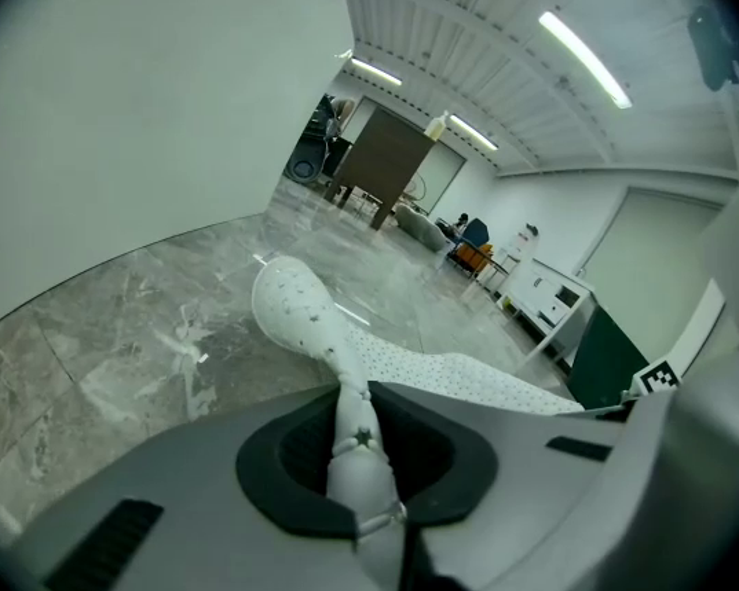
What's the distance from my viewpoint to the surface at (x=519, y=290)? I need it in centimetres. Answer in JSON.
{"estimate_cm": 228.7}
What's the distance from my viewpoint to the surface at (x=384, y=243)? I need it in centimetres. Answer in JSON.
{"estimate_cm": 121.2}
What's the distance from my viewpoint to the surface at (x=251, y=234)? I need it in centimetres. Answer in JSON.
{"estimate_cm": 42.5}
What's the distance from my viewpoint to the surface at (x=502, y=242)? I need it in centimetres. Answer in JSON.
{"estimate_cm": 378.2}
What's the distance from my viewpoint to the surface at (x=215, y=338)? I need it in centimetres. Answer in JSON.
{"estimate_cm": 19.9}
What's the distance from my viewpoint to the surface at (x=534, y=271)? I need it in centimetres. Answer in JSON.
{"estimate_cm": 216.8}
